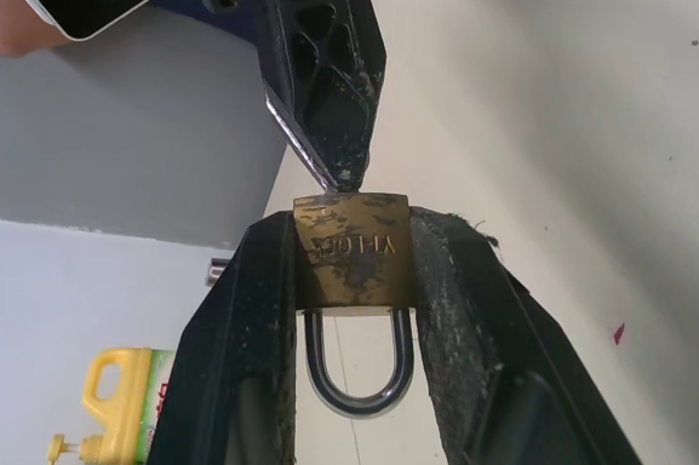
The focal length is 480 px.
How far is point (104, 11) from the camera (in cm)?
14.6
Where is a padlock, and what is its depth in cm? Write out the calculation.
Location: (355, 262)
Endpoints: (353, 194), (361, 417)
Apparent size = sqrt((361 - 353)**2 + (417 - 194)**2) = 223 px
Real size ~ 4.6 cm
Depth = focal length * real size / apparent size = 480 * 4.6 / 223 = 9.9 cm
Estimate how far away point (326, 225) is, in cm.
9.7
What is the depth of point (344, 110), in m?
0.101
